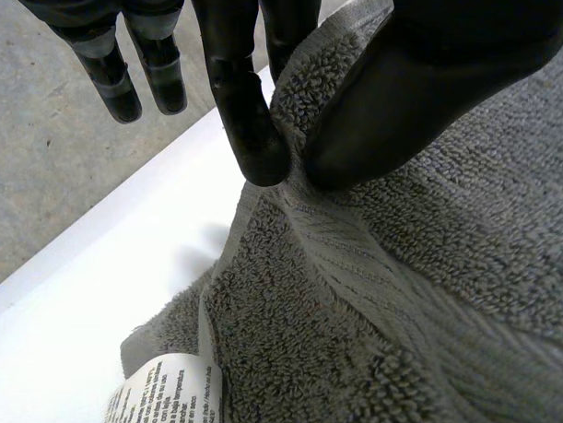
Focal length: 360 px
Q: depth from camera for pixel 41,207
Options: 48.3 centimetres | 32.7 centimetres | 22.1 centimetres | 71.3 centimetres
A: 48.3 centimetres
Q: Pixel 160,172 is how far from the camera?
Options: 46.1 centimetres | 100.2 centimetres
A: 46.1 centimetres
Q: I'd like the distance from the camera to pixel 93,148.
Options: 219.3 centimetres | 50.6 centimetres | 105.4 centimetres | 456.5 centimetres
A: 50.6 centimetres
Q: what is distance of pixel 19,229 to the camera
Options: 47.3 centimetres | 29.0 centimetres
A: 47.3 centimetres
Q: Camera-to-pixel 43,24 range?
Options: 89.4 centimetres | 45.1 centimetres
A: 45.1 centimetres
